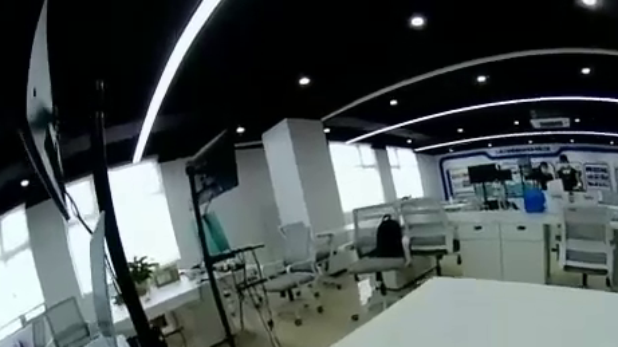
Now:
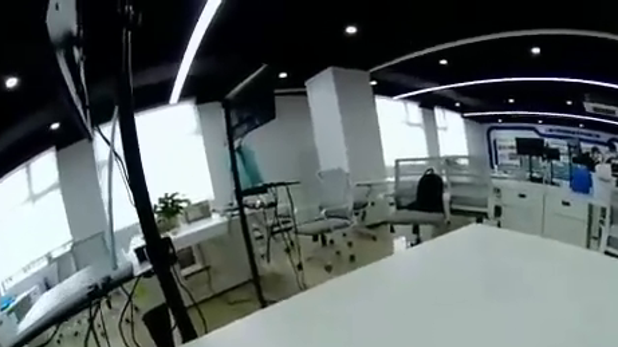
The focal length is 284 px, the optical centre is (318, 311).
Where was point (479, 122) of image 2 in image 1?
[431, 155]
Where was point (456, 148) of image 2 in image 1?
[410, 184]
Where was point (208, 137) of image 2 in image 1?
[171, 197]
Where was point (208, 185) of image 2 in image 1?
[173, 244]
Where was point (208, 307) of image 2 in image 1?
out of view
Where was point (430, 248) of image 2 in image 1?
[398, 312]
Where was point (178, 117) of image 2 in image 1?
[142, 176]
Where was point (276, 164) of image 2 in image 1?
[239, 219]
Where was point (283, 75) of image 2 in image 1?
[241, 130]
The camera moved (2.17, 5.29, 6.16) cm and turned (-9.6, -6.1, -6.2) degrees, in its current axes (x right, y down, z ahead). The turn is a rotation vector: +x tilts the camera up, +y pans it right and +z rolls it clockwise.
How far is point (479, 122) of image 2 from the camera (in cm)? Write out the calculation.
Match in image 1: (431, 155)
Lens distortion: too large to triangulate
Depth ≈ 507.7 cm
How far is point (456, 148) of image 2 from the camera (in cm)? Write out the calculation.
Match in image 1: (410, 184)
Lens distortion: too large to triangulate
Depth ≈ 530.2 cm
